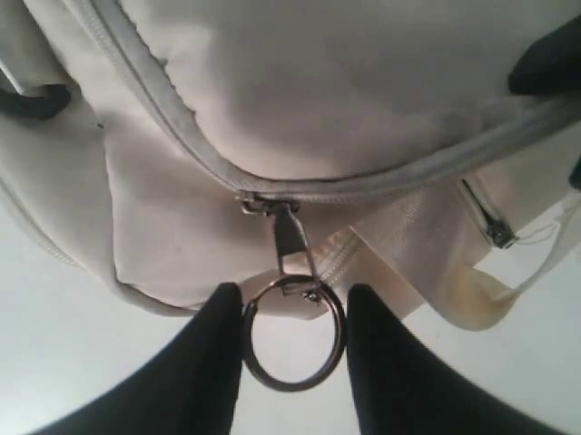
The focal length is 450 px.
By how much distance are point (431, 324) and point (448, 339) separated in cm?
1.3

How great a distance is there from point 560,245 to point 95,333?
0.352m

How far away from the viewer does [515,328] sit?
28.7 cm

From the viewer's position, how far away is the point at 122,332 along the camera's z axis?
37.1 centimetres

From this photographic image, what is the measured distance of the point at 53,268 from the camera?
0.384 meters

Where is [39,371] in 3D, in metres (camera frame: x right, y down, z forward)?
(-0.219, 0.152, 0.396)

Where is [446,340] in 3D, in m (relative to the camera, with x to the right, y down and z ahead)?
(0.104, 0.095, 0.299)

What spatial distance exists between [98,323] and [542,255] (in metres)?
0.337

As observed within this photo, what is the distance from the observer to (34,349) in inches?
15.58

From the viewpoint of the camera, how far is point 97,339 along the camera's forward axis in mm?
378

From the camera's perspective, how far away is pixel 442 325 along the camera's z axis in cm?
30.0

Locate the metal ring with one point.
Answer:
[290,387]

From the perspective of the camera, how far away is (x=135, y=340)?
14.49 inches

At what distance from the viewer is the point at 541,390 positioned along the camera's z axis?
0.930 feet

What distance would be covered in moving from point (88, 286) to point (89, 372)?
74 millimetres
